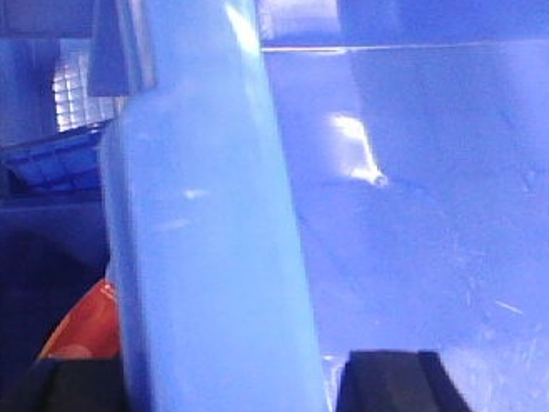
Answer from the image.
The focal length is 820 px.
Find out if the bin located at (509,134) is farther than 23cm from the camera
Yes
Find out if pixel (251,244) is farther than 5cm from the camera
Yes
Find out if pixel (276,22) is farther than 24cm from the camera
Yes
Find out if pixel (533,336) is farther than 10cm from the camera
Yes
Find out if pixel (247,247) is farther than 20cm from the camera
No
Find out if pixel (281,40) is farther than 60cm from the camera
No
